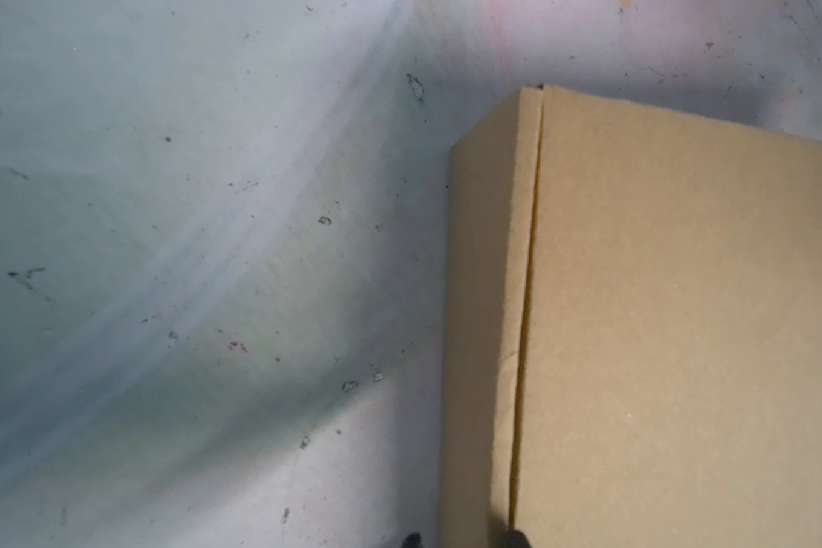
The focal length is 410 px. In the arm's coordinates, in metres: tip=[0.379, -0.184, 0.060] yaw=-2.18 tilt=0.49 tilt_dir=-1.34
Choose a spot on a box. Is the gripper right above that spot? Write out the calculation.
Box: pixel (688, 263)
Spot straight below the gripper: (418, 453)
Gap right in the picture: about 0.059 m
Gap up in the picture: about 0.059 m
Picture right, in the arm's axes = (cos(yaw), sin(yaw)) = (cos(-2.18), sin(-2.18)) = (-0.572, -0.820)
Picture up, in the arm's axes = (-sin(yaw), cos(yaw)) = (0.820, -0.572)
Move = gap right * picture right + gap up * picture up = 0.059 * (-0.572, -0.820) + 0.059 * (0.820, -0.572) = (0.015, -0.082) m
Goal = tip + move = (0.379, -0.184) + (0.015, -0.082) = (0.394, -0.266) m
Distance to move = sqrt(0.015^2 + (-0.082)^2) = 0.083 m
Lined up (within 0.02 m)? 0.083 >= 0.02, so no
